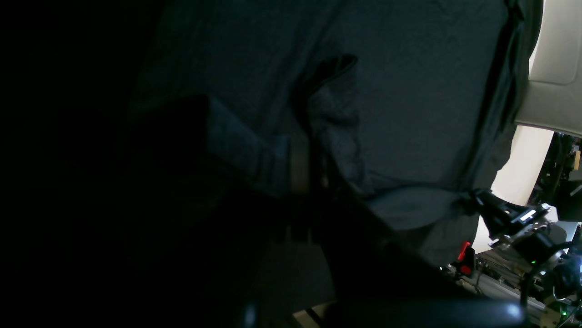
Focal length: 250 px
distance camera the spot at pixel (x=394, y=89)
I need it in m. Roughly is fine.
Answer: Roughly 0.25 meters.
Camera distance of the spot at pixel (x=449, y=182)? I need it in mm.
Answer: About 417 millimeters from the camera.
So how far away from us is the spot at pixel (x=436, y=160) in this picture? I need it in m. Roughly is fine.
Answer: 0.36 meters.
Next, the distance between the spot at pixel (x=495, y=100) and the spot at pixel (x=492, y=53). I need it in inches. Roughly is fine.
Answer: My estimate is 4 inches.
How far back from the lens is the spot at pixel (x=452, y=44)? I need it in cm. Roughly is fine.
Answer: I'd estimate 30 centimeters.
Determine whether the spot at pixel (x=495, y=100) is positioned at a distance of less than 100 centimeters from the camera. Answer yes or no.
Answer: yes
